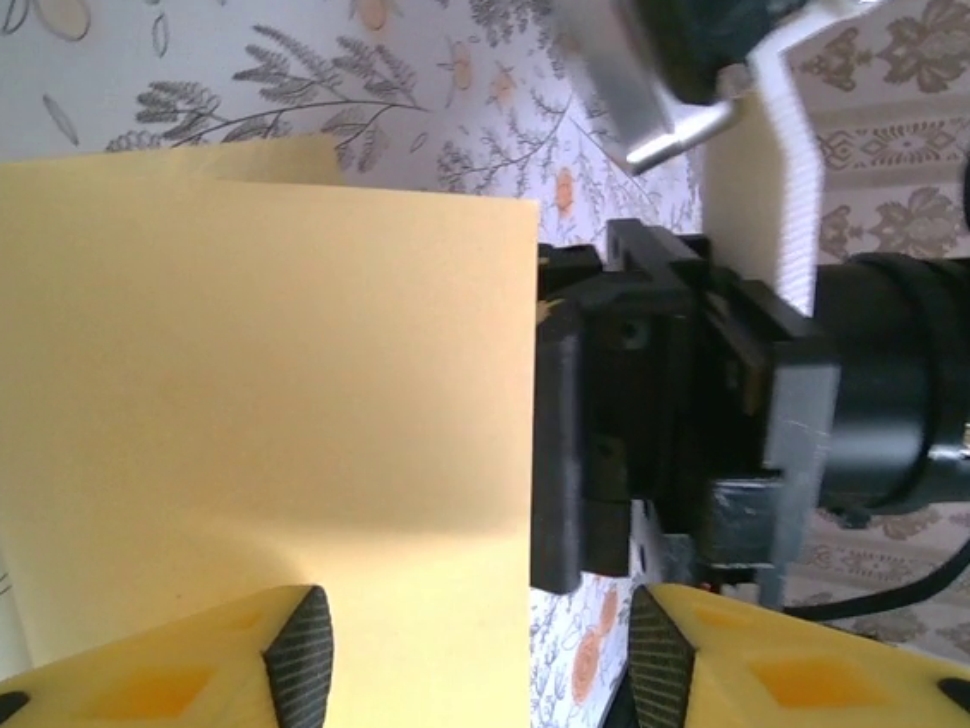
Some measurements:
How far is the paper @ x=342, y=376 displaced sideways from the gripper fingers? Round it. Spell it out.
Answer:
Left by two centimetres
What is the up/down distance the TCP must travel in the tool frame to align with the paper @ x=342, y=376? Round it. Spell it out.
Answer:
Up by three centimetres
